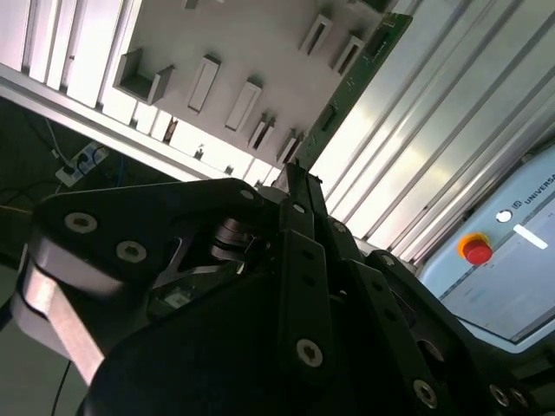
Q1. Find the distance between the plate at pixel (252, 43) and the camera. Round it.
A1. 0.33 m

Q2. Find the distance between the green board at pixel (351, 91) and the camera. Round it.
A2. 0.16 m

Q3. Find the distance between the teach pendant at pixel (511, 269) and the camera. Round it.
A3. 0.43 m

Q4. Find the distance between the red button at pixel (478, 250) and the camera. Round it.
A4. 0.39 m

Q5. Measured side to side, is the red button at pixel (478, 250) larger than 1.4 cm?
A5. yes

